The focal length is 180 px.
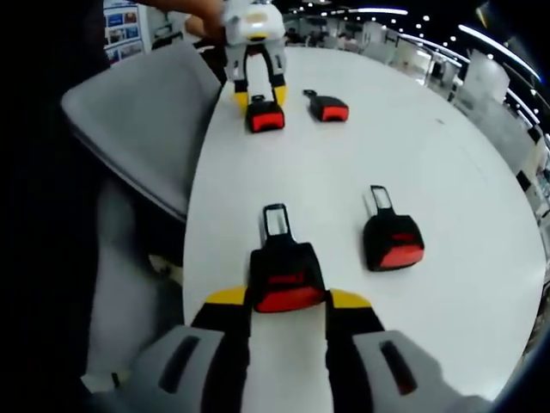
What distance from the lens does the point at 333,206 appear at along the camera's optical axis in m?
0.17

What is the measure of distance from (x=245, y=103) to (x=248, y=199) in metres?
0.17

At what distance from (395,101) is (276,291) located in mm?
557

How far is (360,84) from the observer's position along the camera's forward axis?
423 mm

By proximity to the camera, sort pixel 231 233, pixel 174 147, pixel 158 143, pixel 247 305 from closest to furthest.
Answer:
pixel 247 305, pixel 231 233, pixel 158 143, pixel 174 147

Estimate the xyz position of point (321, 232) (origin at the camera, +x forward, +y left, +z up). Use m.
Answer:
(0.158, -0.036, -0.020)

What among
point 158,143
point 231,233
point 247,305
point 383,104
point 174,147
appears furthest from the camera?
point 383,104

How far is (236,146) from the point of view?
230mm

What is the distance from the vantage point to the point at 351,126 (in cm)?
25.9

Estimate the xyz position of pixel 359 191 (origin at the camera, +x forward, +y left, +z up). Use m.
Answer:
(0.183, -0.085, 0.021)

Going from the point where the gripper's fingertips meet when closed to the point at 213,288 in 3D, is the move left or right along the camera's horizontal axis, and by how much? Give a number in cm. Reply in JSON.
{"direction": "left", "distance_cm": 5.9}

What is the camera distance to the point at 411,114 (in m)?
0.33

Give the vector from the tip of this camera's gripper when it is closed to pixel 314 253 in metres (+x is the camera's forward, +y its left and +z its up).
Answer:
(0.003, -0.020, 0.031)

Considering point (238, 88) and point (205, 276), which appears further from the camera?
point (238, 88)

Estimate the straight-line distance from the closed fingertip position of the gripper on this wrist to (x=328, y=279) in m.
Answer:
0.04

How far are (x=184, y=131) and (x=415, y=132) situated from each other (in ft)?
1.42

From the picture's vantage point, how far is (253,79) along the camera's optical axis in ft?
1.40

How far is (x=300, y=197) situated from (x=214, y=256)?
0.10 metres

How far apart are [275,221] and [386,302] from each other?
123 mm

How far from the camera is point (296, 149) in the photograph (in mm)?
223

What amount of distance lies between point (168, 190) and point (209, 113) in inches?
9.99

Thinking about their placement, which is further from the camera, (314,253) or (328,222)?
(328,222)

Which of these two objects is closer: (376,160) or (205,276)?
(205,276)

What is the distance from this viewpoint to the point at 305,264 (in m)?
0.12

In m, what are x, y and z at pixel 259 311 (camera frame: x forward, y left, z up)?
(0.107, 0.014, -0.067)

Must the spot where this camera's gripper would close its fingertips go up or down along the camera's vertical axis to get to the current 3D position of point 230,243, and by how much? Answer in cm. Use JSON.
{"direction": "up", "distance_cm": 3.3}

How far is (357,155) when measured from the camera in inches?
8.53
